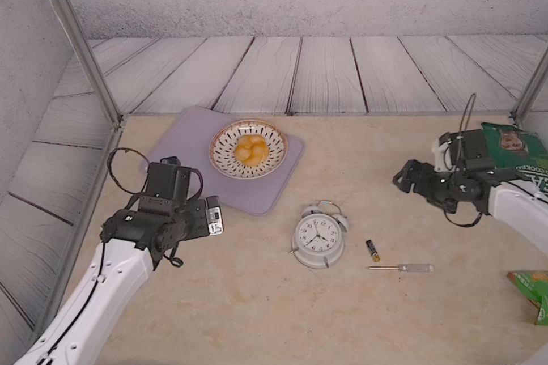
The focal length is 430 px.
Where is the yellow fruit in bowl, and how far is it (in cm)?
(253, 150), 110.6 cm
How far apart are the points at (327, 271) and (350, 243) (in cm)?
8.9
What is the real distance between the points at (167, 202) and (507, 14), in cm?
90.3
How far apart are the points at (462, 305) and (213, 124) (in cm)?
77.3
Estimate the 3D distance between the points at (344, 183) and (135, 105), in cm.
65.4
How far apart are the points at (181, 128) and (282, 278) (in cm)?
53.6
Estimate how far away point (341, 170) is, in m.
1.106
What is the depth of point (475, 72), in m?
1.164
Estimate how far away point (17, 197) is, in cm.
83.9
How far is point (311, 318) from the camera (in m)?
0.871
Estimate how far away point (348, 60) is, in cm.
113.0
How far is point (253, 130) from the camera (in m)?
1.167
